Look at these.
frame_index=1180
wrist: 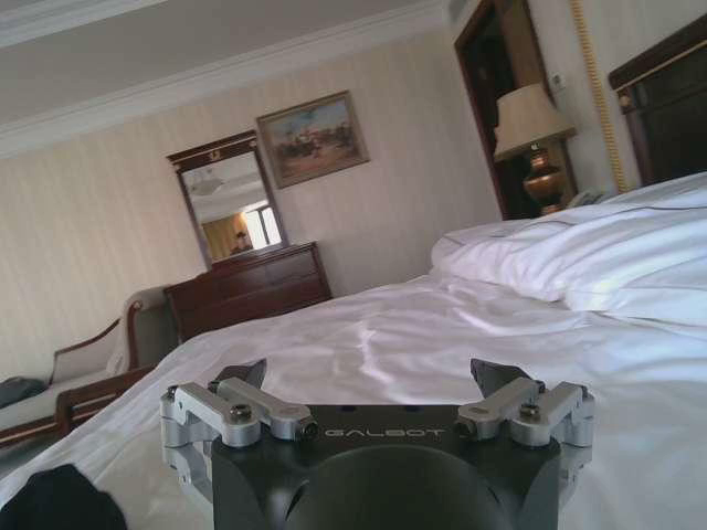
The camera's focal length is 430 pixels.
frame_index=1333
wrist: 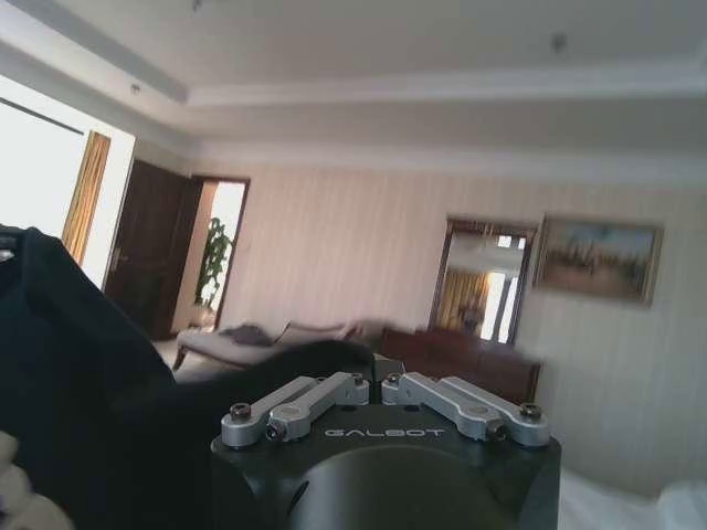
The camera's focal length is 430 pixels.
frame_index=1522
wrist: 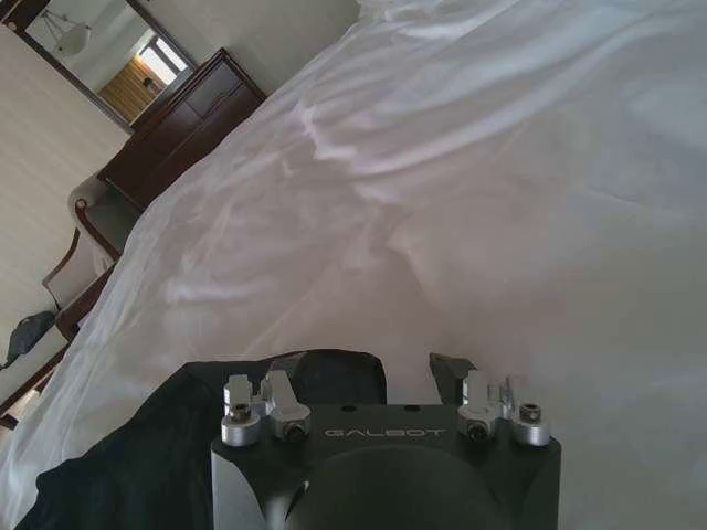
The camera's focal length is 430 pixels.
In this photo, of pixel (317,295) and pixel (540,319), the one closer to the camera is pixel (540,319).
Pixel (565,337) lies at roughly 0.6 feet from the camera.
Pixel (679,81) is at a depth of 0.7 feet.
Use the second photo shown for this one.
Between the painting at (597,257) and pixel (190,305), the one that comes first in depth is the painting at (597,257).
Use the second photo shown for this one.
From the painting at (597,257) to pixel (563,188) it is 2.0 feet.
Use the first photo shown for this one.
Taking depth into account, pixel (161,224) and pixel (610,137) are 10.3 feet apart.
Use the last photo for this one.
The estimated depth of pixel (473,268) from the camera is 0.8 feet.
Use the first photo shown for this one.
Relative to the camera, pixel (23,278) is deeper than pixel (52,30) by 3.3 feet.
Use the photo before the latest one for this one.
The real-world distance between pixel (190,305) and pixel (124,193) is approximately 5.0 feet.
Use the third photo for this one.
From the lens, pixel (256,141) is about 2.9 feet away.
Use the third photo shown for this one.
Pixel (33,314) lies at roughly 11.4 feet from the camera.
